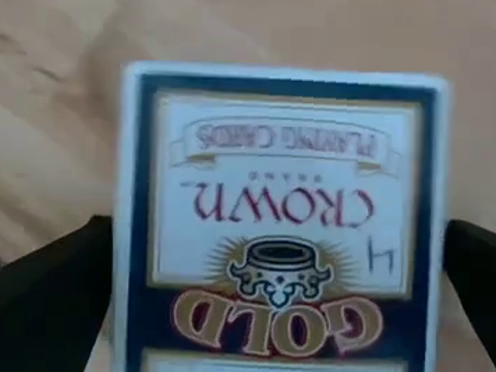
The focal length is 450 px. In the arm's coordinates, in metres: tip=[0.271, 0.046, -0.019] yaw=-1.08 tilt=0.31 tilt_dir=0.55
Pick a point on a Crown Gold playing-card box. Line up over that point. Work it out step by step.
Crown Gold playing-card box: pixel (280, 153)
Spot straight below the gripper: (287, 242)
Gap right in the picture ≈ -0.003 m
Gap up in the picture ≈ 0.022 m
Picture right, in the arm's axes = (cos(yaw), sin(yaw)) = (cos(-1.08), sin(-1.08)) = (0.471, -0.882)
Picture up, in the arm's axes = (-sin(yaw), cos(yaw)) = (0.882, 0.471)
Move = gap right × picture right + gap up × picture up = -0.003 × (0.471, -0.882) + 0.022 × (0.882, 0.471) = (0.018, 0.013) m
New position = tip + move = (0.271, 0.046) + (0.018, 0.013) = (0.289, 0.059) m
Length of the move = √(0.018² + 0.013²) = 0.022 m
Lined up before moving (within 0.02 m)? 0.022 ≥ 0.02, so no
